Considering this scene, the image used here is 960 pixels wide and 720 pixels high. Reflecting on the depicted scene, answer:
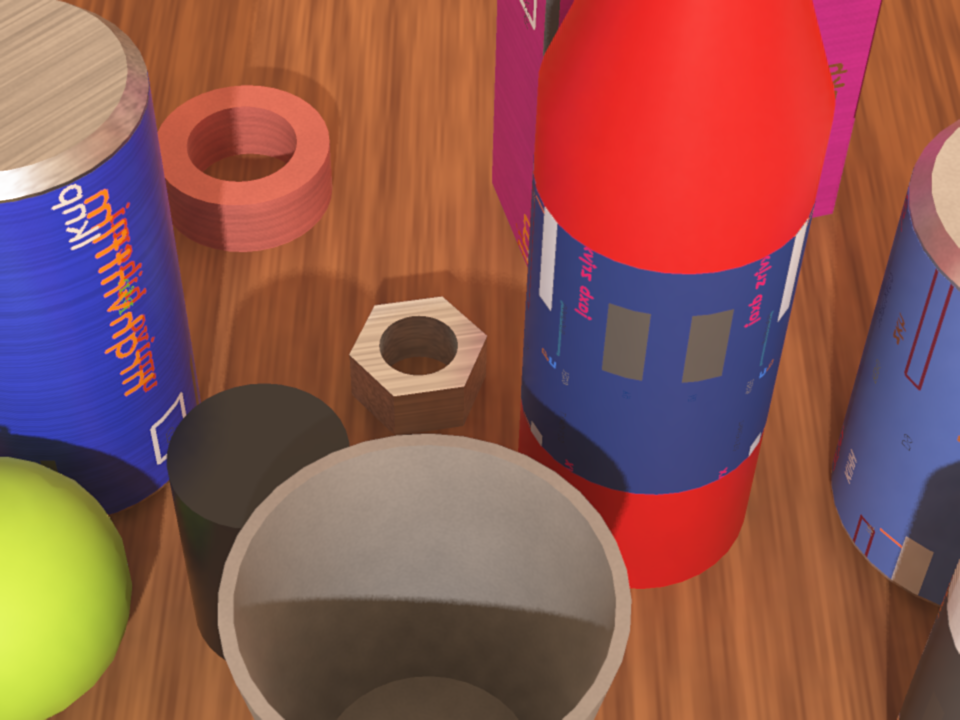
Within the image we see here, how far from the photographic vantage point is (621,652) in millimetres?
347

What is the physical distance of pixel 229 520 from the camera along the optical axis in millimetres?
387

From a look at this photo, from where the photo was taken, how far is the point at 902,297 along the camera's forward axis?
396 millimetres

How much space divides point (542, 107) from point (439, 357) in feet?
0.483

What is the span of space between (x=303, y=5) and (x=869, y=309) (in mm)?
215

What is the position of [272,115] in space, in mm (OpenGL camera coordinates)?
(-62, 72, -534)

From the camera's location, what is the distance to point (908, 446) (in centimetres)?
41.3

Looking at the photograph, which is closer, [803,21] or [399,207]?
[803,21]

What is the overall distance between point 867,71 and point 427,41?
0.466 feet

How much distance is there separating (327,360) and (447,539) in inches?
4.41

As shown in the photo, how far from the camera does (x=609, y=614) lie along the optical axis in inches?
14.14

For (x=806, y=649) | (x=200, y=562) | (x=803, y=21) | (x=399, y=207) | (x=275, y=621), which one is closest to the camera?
(x=803, y=21)

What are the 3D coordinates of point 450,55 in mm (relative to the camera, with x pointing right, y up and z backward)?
(-9, 98, -580)

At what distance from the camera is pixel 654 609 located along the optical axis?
0.445 meters

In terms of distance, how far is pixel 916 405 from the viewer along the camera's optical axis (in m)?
0.404

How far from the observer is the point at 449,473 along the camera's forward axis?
1.259 ft

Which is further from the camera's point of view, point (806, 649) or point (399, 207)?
point (399, 207)

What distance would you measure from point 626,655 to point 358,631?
0.228 feet

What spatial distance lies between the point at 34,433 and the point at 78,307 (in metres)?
0.043

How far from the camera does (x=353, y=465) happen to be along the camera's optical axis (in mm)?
378

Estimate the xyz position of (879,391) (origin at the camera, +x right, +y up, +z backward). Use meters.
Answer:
(0.093, -0.007, -0.418)

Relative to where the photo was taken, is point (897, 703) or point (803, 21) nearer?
point (803, 21)

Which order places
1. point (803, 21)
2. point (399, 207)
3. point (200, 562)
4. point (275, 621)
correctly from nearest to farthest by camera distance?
point (803, 21)
point (275, 621)
point (200, 562)
point (399, 207)
